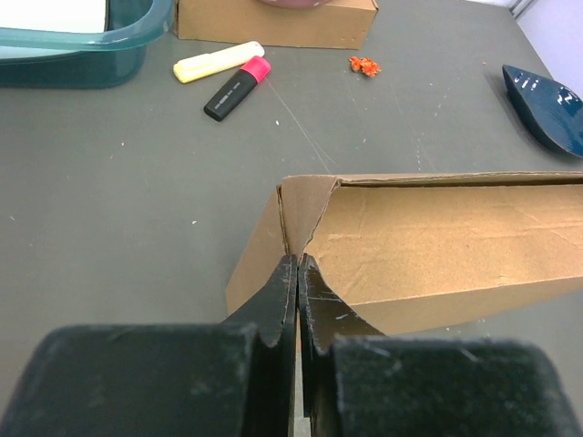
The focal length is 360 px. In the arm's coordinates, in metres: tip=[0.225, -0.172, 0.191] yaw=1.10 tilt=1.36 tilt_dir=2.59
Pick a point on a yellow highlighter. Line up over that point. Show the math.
Yellow highlighter: pixel (197, 67)
Spot straight below the gripper: (232, 333)
Gap right in the picture: about -0.066 m
Gap up in the picture: about 0.280 m
Picture right, in the arm's axes = (cos(yaw), sin(yaw)) = (cos(1.10), sin(1.10)) = (0.454, 0.891)
Picture up, in the arm's axes = (-sin(yaw), cos(yaw)) = (-0.891, 0.454)
Move = gap right * picture right + gap up * picture up = -0.066 * (0.454, 0.891) + 0.280 * (-0.891, 0.454) = (-0.279, 0.068) m
New position = tip + move = (0.225, -0.172) + (-0.279, 0.068) = (-0.054, -0.104) m
Length of the move = sqrt((-0.279)^2 + 0.068^2) = 0.287 m
Lined up already (within 0.02 m)? 0.287 >= 0.02, so no
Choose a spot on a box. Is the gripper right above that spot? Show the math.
Box: pixel (462, 255)
Spot straight below the gripper: (232, 333)
Gap right in the picture: about 0.096 m
Gap up in the picture: about 0.019 m
Picture right, in the arm's axes = (cos(yaw), sin(yaw)) = (cos(1.10), sin(1.10)) = (0.454, 0.891)
Picture up, in the arm's axes = (-sin(yaw), cos(yaw)) = (-0.891, 0.454)
Move = gap right * picture right + gap up * picture up = 0.096 * (0.454, 0.891) + 0.019 * (-0.891, 0.454) = (0.027, 0.094) m
New position = tip + move = (0.225, -0.172) + (0.027, 0.094) = (0.252, -0.078) m
Length of the move = sqrt(0.027^2 + 0.094^2) = 0.098 m
Lined up (within 0.02 m)? 0.098 >= 0.02, so no
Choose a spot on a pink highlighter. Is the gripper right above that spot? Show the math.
Pink highlighter: pixel (253, 72)
Spot straight below the gripper: (232, 333)
Gap right in the picture: about -0.003 m
Gap up in the picture: about 0.293 m
Picture right, in the arm's axes = (cos(yaw), sin(yaw)) = (cos(1.10), sin(1.10)) = (0.454, 0.891)
Picture up, in the arm's axes = (-sin(yaw), cos(yaw)) = (-0.891, 0.454)
Move = gap right * picture right + gap up * picture up = -0.003 * (0.454, 0.891) + 0.293 * (-0.891, 0.454) = (-0.262, 0.130) m
New position = tip + move = (0.225, -0.172) + (-0.262, 0.130) = (-0.037, -0.042) m
Length of the move = sqrt((-0.262)^2 + 0.130^2) = 0.292 m
Lined up (within 0.02 m)? 0.292 >= 0.02, so no
